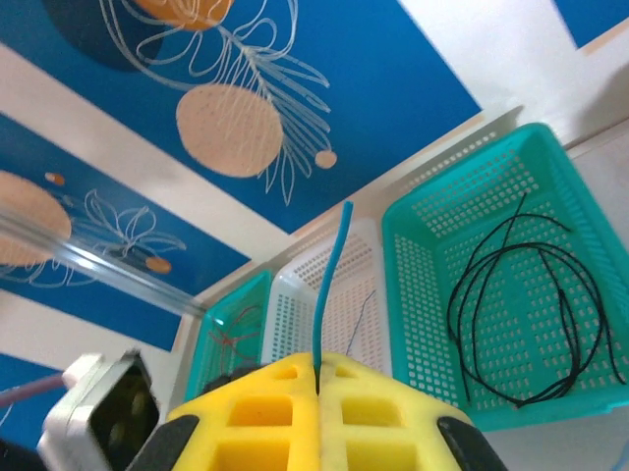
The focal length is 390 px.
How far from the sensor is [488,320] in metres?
0.515

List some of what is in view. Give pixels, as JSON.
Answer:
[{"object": "thin blue cable", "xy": [326, 284]}, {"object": "black cable", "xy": [531, 295]}, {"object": "thin wire", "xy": [363, 310]}]

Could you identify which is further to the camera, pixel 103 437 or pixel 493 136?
pixel 493 136

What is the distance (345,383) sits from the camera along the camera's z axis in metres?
0.075

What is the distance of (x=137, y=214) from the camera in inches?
30.29

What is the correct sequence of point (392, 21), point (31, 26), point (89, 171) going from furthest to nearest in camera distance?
1. point (89, 171)
2. point (31, 26)
3. point (392, 21)

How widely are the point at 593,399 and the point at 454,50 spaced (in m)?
0.412

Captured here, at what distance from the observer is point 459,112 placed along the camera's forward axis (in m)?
0.552

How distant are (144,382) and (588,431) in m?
0.422

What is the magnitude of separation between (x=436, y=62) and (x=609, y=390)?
1.335 feet

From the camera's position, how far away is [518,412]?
0.339 metres

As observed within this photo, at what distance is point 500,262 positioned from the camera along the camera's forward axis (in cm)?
54.5

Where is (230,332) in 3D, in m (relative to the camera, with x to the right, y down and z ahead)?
(-0.203, 0.239, 0.953)

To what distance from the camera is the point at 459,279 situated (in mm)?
580

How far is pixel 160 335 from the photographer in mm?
935

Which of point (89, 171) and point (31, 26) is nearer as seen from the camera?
point (31, 26)

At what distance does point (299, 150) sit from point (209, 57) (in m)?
0.189

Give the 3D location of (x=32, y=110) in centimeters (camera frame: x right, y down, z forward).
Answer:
(-43.8, -19.6, 59.9)
